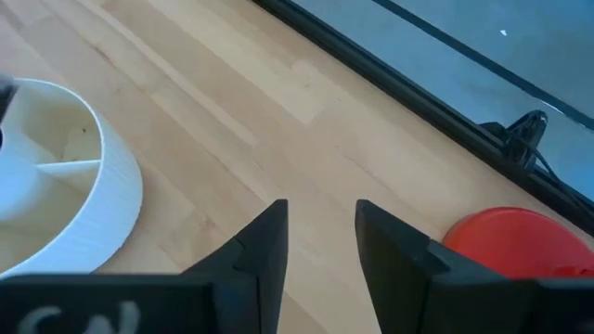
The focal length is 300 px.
Between the container @ (56, 186) and pixel (485, 96), the one closer to the camera is the container @ (56, 186).
Between pixel (139, 279) and pixel (186, 42), the one closer to the camera is pixel (139, 279).
Between pixel (23, 33) and pixel (371, 274), the one closer to the camera is pixel (371, 274).
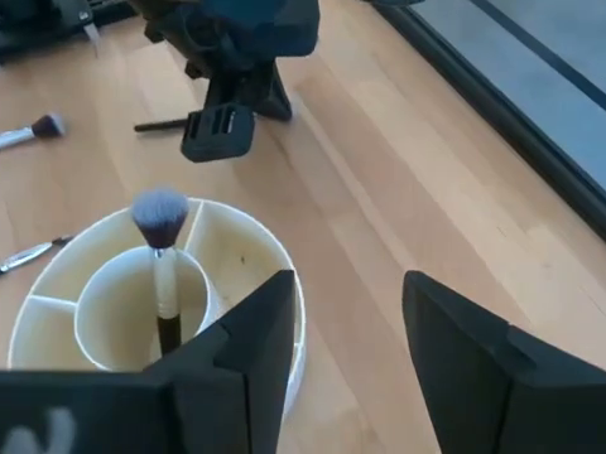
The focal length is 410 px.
Between pixel (578, 25) and the handle @ (160, 124), the one closer to the camera is the handle @ (160, 124).
Between pixel (107, 222) and the brush @ (160, 273), the one closer to the camera is the brush @ (160, 273).
Between pixel (499, 116) and pixel (221, 220), the one closer to the camera is pixel (221, 220).
